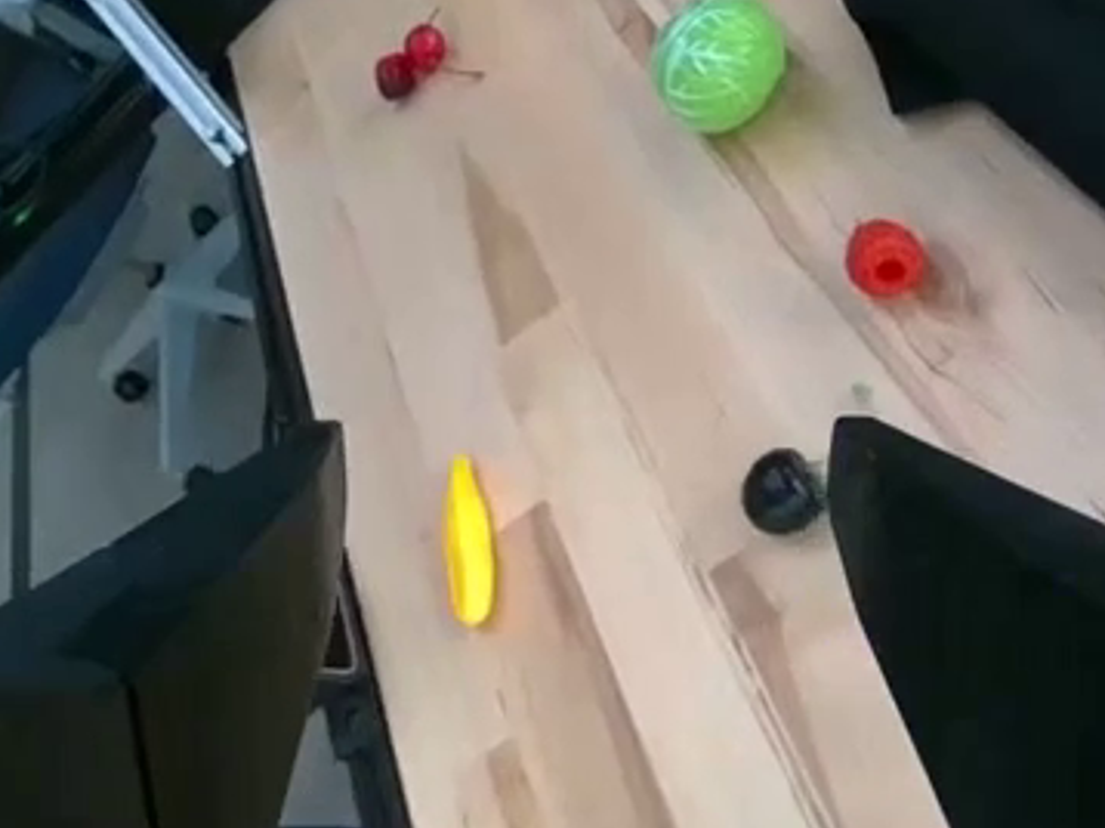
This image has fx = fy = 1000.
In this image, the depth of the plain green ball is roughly 358 millimeters.
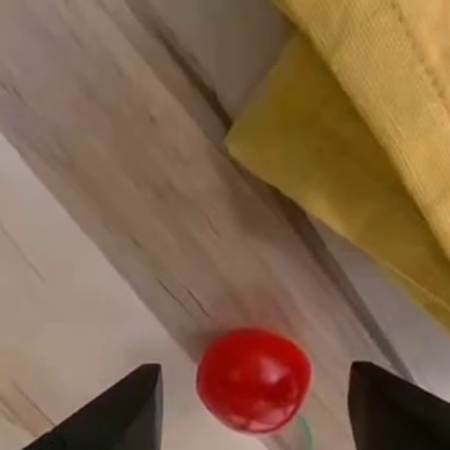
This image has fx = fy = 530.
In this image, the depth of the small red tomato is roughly 116 millimeters.
